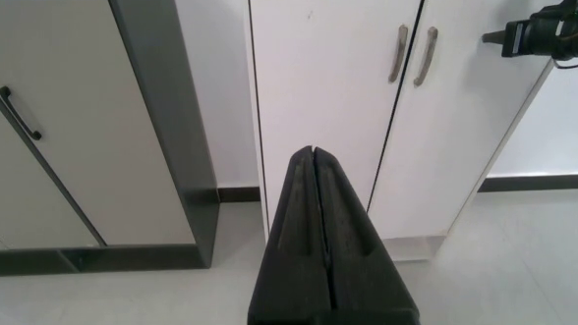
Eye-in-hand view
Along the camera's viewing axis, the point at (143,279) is 108.2 centimetres out.
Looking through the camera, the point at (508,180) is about 134.0 centimetres away.
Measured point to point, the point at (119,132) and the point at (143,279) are 63.1 centimetres apart.
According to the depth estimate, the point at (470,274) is 109.9 centimetres from the camera.
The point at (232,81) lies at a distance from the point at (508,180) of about 117.9 centimetres.
